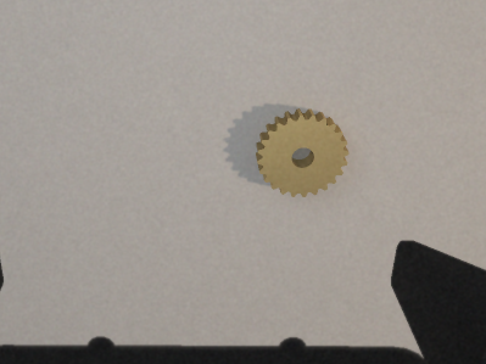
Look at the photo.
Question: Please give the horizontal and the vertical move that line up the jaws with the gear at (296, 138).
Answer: You'd go 0.044 m right and 0.000 m up.

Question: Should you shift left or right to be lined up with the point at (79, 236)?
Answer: My answer: left.

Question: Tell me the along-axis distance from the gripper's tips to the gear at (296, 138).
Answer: 0.094 m in the pointing direction.

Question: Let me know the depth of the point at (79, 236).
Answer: Roughly 0.267 m.

